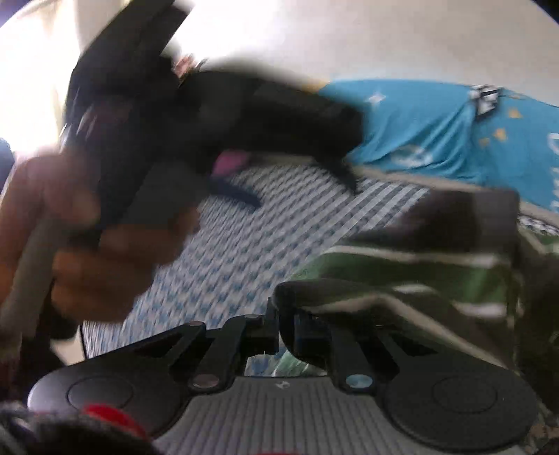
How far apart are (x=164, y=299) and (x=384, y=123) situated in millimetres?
436

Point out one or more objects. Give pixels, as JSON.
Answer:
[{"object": "crumpled garment", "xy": [412, 277]}]

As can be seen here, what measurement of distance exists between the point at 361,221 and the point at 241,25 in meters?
0.747

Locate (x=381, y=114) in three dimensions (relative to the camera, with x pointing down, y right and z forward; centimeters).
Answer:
(-22.6, 17.8, 40.5)

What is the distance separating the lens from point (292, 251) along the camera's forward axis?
0.968 feet

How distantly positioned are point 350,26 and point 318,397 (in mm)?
642

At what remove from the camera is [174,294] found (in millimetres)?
259

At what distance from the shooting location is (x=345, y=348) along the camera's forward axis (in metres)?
0.071

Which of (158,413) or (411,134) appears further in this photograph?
(411,134)

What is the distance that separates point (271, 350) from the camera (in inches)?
3.31

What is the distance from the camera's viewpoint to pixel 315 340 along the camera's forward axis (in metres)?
0.083

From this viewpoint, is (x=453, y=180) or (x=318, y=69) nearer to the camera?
(x=453, y=180)

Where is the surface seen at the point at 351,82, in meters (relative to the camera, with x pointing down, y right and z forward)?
(-0.319, 0.139, 0.441)

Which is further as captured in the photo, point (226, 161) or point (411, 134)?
point (226, 161)

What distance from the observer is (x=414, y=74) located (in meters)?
0.390

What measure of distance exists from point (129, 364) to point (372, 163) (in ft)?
1.542

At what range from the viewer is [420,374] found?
5.3 cm

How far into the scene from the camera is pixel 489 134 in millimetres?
275
